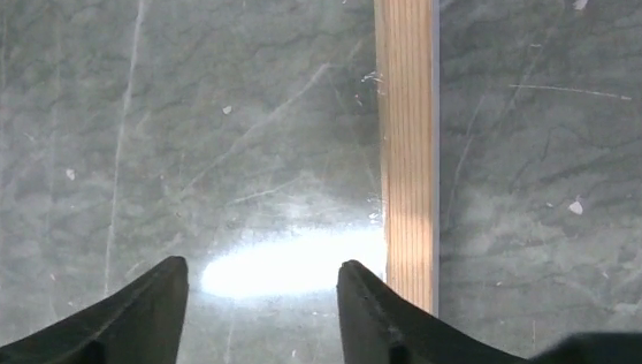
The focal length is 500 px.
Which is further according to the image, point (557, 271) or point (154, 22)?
point (154, 22)

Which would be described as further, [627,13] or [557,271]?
[557,271]

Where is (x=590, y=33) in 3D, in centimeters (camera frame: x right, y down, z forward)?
(8.2, -4.5, 16.2)

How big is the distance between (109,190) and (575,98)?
0.660 ft

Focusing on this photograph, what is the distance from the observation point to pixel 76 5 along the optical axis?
0.704ft

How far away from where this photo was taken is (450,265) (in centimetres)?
19.6

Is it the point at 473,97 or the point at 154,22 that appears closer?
the point at 473,97

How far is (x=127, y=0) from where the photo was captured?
0.21 m

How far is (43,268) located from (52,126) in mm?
87

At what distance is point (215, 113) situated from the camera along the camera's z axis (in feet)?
0.69

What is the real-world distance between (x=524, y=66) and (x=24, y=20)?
21.5 centimetres

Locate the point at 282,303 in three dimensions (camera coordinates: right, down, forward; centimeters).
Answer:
(-1.8, 5.6, 22.6)

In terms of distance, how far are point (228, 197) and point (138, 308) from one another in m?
0.12

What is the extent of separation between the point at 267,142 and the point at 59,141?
114 mm

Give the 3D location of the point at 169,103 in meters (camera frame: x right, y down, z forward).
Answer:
(-0.066, -0.034, 0.214)

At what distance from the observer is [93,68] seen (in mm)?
221

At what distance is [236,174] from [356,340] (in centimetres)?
11.6

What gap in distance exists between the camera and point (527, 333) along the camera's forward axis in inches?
7.65

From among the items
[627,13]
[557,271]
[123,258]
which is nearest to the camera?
[627,13]

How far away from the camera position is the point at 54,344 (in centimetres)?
7.7

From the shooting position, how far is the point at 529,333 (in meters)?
0.19

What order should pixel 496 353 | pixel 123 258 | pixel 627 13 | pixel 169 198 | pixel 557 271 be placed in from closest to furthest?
pixel 496 353
pixel 627 13
pixel 557 271
pixel 169 198
pixel 123 258

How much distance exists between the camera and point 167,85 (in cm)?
21.2
